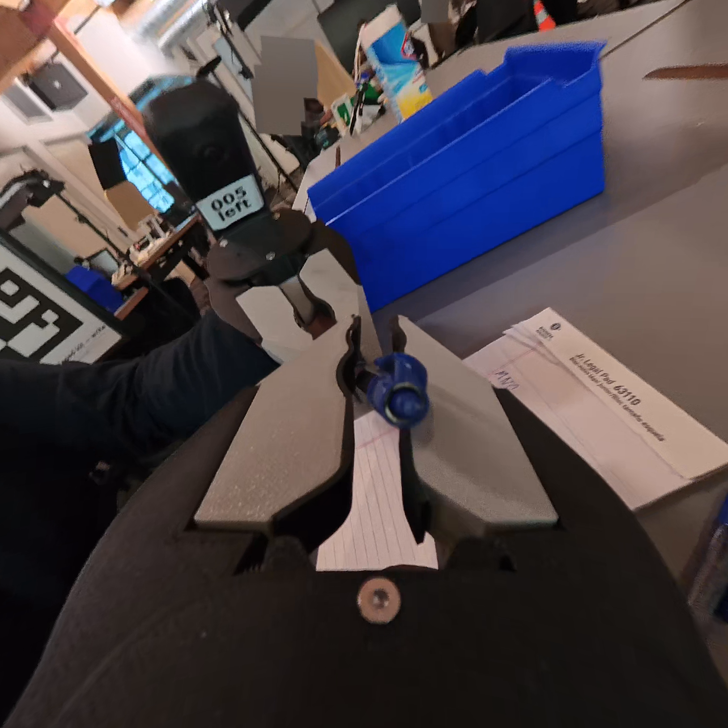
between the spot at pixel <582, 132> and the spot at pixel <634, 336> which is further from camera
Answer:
The spot at pixel <582, 132>
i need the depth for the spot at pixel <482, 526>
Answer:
64 mm
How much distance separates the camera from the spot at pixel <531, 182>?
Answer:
279 mm
